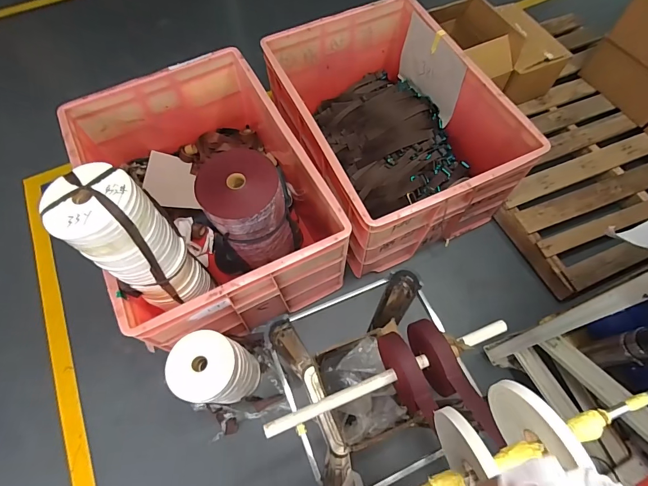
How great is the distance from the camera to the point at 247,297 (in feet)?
3.326

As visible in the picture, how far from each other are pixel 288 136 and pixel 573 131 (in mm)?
1226

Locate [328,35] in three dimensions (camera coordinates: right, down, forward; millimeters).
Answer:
(18, -793, 1394)

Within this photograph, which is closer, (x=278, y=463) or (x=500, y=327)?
(x=500, y=327)

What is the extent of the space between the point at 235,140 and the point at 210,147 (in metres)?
0.109

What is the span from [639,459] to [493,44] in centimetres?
136.0

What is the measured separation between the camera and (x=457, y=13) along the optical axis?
150.3cm

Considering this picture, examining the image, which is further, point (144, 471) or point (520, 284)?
point (520, 284)

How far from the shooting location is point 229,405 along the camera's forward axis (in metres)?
1.136

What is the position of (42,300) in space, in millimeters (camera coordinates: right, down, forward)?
(-1038, 210, 1344)

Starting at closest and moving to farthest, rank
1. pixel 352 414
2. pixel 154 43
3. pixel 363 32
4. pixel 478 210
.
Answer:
pixel 352 414, pixel 478 210, pixel 363 32, pixel 154 43

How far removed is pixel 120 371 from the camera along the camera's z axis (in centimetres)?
123.6

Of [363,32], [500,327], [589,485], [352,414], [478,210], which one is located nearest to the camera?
[589,485]

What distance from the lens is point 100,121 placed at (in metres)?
1.258

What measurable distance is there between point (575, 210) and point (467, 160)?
436 mm

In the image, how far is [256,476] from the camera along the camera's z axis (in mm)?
1105

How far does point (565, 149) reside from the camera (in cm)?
148.6

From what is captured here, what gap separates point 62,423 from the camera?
46.15 inches

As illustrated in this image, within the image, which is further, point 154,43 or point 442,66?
point 154,43

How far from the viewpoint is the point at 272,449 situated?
115.0 centimetres

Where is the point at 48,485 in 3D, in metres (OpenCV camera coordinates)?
(-0.860, 0.756, 1.136)

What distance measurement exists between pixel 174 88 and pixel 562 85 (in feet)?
5.580

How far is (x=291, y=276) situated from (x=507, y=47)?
1.188m
